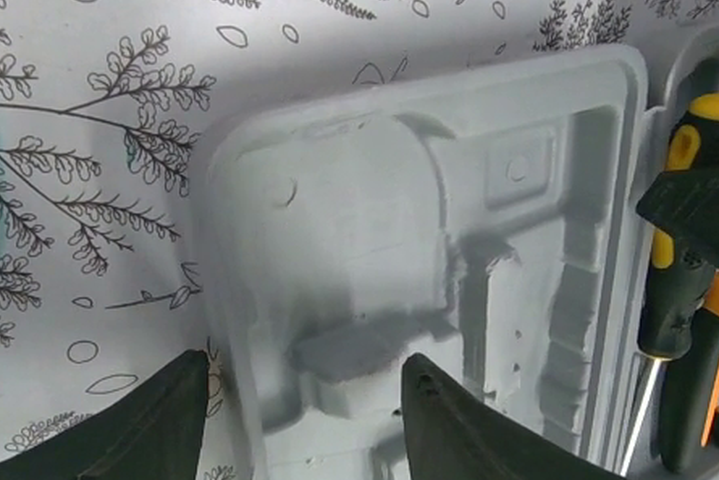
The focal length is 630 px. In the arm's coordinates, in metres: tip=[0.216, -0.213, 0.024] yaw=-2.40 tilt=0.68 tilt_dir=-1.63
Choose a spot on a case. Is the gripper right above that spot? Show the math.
Case: at (445, 217)
Where the gripper would land: (283, 348)
Error right in the picture ≈ 0.048 m
Error up in the picture ≈ 0.026 m
Picture right, in the arm's axes = (cos(yaw), sin(yaw)) = (cos(-2.40), sin(-2.40)) = (-0.737, -0.675)
Picture up, in the arm's axes = (-sin(yaw), cos(yaw)) = (0.675, -0.737)
Move = error right × picture right + error up × picture up = 0.048 × (-0.737, -0.675) + 0.026 × (0.675, -0.737) = (-0.018, -0.052) m
Goal = tip + move = (0.216, -0.213) + (-0.018, -0.052) = (0.198, -0.265) m
Length of the move = √((-0.018)² + (-0.052)²) = 0.055 m
Lined up (within 0.02 m)? 0.055 ≥ 0.02, so no
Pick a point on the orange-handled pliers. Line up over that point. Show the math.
Orange-handled pliers: at (692, 416)
Where the gripper would land: (283, 348)
Error right in the picture ≈ 0.175 m
Error up in the picture ≈ -0.074 m
Picture right, in the arm's axes = (cos(yaw), sin(yaw)) = (cos(-2.40), sin(-2.40)) = (-0.737, -0.675)
Picture up, in the arm's axes = (-sin(yaw), cos(yaw)) = (0.675, -0.737)
Move = error right × picture right + error up × picture up = 0.175 × (-0.737, -0.675) + (-0.074) × (0.675, -0.737) = (-0.179, -0.064) m
Goal = tip + move = (0.216, -0.213) + (-0.179, -0.064) = (0.037, -0.277) m
Length of the move = √((-0.179)² + (-0.064)²) = 0.190 m
Lined up before the move (within 0.02 m)? 0.190 ≥ 0.02, so no
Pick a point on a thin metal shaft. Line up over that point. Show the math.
Thin metal shaft: at (645, 387)
Where the gripper would land: (283, 348)
Error right in the picture ≈ 0.145 m
Error up in the picture ≈ -0.052 m
Picture right, in the arm's axes = (cos(yaw), sin(yaw)) = (cos(-2.40), sin(-2.40)) = (-0.737, -0.675)
Picture up, in the arm's axes = (-sin(yaw), cos(yaw)) = (0.675, -0.737)
Move = error right × picture right + error up × picture up = 0.145 × (-0.737, -0.675) + (-0.052) × (0.675, -0.737) = (-0.142, -0.060) m
Goal = tip + move = (0.216, -0.213) + (-0.142, -0.060) = (0.074, -0.273) m
Length of the move = √((-0.142)² + (-0.060)²) = 0.154 m
Lined up before the move (within 0.02 m)? 0.154 ≥ 0.02, so no
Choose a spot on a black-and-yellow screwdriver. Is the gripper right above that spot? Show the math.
Black-and-yellow screwdriver: at (718, 131)
Where the gripper would land: (283, 348)
Error right in the picture ≈ 0.132 m
Error up in the picture ≈ 0.045 m
Picture right, in the arm's axes = (cos(yaw), sin(yaw)) = (cos(-2.40), sin(-2.40)) = (-0.737, -0.675)
Picture up, in the arm's axes = (-sin(yaw), cos(yaw)) = (0.675, -0.737)
Move = error right × picture right + error up × picture up = 0.132 × (-0.737, -0.675) + 0.045 × (0.675, -0.737) = (-0.067, -0.122) m
Goal = tip + move = (0.216, -0.213) + (-0.067, -0.122) = (0.149, -0.335) m
Length of the move = √((-0.067)² + (-0.122)²) = 0.139 m
Lined up (within 0.02 m)? 0.139 ≥ 0.02, so no
